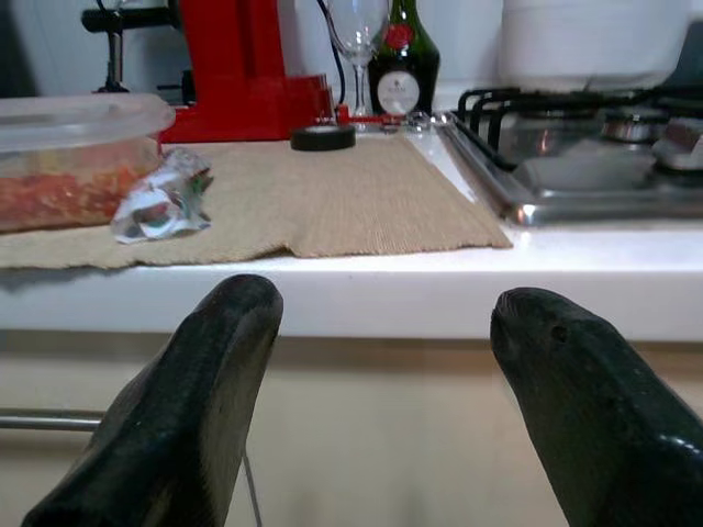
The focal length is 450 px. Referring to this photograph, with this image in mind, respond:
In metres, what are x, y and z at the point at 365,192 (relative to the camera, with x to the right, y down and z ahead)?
(0.011, -0.044, 0.300)

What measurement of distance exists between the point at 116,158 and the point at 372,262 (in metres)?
0.158

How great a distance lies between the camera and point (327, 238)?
223 millimetres

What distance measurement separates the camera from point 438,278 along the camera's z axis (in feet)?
0.631

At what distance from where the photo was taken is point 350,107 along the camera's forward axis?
654 mm

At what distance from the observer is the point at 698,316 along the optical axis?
0.187 metres

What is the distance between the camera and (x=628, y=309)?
0.188 metres

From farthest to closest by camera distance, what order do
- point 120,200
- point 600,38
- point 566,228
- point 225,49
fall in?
point 225,49 > point 600,38 > point 120,200 > point 566,228

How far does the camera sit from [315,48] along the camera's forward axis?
2.155 feet

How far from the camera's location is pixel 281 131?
0.520 m

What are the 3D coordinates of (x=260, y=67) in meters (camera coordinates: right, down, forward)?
(-0.104, -0.225, 0.526)

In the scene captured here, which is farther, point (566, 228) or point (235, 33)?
point (235, 33)

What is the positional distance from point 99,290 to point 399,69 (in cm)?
48.2

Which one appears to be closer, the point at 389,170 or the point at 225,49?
the point at 389,170

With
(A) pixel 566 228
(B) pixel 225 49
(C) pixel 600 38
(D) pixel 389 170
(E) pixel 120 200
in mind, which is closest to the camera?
(A) pixel 566 228

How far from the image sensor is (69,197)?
0.246m

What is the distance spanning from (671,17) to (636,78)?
5.7 cm

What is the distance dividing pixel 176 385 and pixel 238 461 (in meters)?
0.027

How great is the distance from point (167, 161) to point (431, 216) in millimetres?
165

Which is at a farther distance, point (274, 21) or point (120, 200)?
point (274, 21)

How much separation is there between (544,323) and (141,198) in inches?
8.21

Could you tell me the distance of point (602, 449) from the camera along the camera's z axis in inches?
2.47

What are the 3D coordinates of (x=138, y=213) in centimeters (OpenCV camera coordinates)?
(-10.6, -2.2, 22.6)
